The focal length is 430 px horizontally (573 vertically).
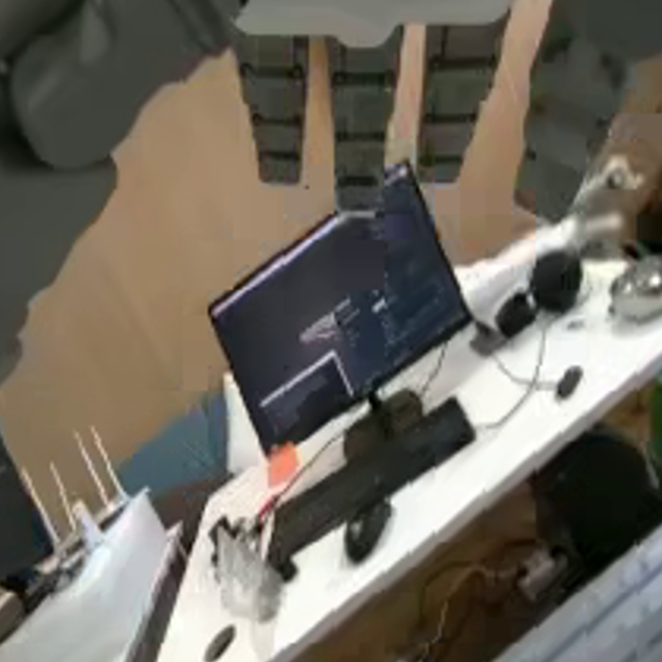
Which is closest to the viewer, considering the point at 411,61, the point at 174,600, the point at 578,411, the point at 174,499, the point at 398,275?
the point at 578,411

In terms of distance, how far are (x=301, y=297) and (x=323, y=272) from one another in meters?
0.068

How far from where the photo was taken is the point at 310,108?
2.632 meters

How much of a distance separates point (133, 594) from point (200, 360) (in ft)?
5.785

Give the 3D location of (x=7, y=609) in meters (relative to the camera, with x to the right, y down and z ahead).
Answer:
(-0.685, 0.447, 0.917)

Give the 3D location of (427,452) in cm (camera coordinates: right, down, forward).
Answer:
(18.2, 17.3, 81.2)

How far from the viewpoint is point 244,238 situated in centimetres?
265.7

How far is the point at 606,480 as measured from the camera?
0.906 metres

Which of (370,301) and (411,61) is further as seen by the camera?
(411,61)

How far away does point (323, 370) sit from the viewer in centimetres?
101.2

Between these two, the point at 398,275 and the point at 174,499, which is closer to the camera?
the point at 398,275

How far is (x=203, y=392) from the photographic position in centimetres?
269.8

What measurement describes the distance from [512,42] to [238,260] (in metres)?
1.965

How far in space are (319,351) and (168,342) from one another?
191.4cm

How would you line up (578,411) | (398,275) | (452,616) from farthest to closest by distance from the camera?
(452,616) > (398,275) > (578,411)

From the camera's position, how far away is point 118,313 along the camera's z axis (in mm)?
2633

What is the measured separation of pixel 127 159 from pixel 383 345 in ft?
7.215

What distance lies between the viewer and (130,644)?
0.907m

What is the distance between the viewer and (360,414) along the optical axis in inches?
45.68

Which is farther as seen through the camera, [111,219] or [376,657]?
[111,219]

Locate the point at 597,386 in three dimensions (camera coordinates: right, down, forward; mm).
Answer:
(439, 69, 699)

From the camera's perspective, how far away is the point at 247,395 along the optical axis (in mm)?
1025

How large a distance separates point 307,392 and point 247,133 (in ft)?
6.334
